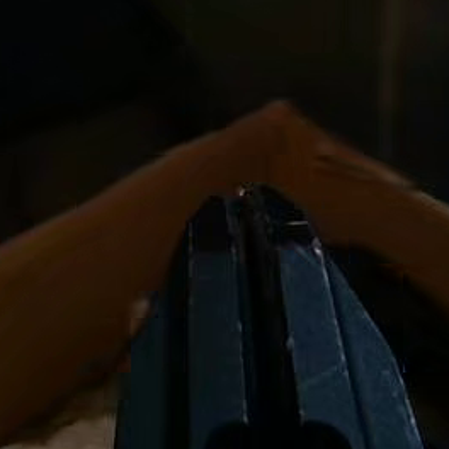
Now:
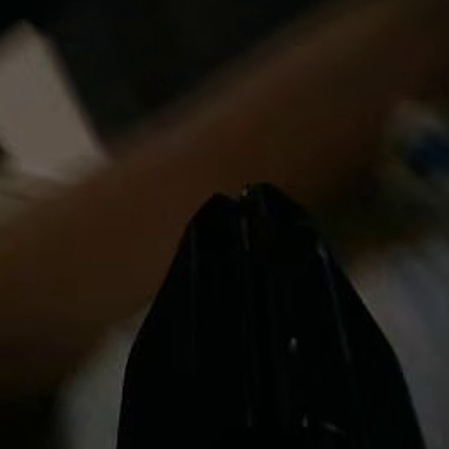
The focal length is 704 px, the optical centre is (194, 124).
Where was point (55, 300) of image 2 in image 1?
out of view
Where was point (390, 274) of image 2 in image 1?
[73, 429]
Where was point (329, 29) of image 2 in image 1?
[37, 244]
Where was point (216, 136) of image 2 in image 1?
out of view
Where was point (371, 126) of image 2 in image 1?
[105, 318]
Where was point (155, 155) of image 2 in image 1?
out of view
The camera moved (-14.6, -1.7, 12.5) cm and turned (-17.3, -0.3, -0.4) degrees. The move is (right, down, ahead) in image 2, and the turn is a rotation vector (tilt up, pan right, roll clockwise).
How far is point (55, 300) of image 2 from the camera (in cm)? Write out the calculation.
Same point in image 1: out of view, so can't triangulate
Depth by eye ≈ 29.4 cm
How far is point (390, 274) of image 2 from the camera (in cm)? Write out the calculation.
Same point in image 1: (73, 429)
Lens distortion: small
Corrected for the turn = (73, 429) rotated by (17.3, 0.3, 0.4) degrees = (85, 199)
Shift in x = 85 - 390 = -305 px
Pixels from centre = 85 - 194 = -109 px
Depth = (focal length * move right - pixels from centre * move ahead) / shift = (704 * (-14.6) - (-109) * 12.5) / (-305) = (-10278.4 - (-1362.5)) / (-305) = -8915.9 / (-305) = 29.2 cm
